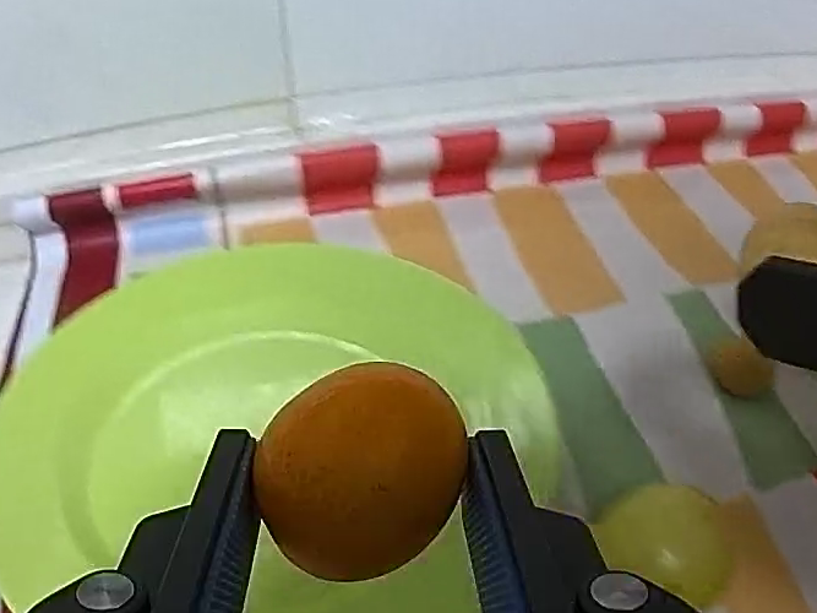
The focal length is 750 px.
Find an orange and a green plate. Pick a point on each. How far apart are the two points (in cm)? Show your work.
Orange: pixel (360, 488), depth ≈ 10.5 cm
Green plate: pixel (150, 408), depth ≈ 29.8 cm
Offset across the image ≈ 9.2 cm
Depth offset = 29.8 - 10.5 = 19.3 cm
Straight-line distance = √(offset across the image² + depth offset²) = √(9.2² + 19.3²) = 21.4 cm
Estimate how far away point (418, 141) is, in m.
0.395
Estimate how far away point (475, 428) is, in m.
0.274
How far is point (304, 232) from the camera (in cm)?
40.1
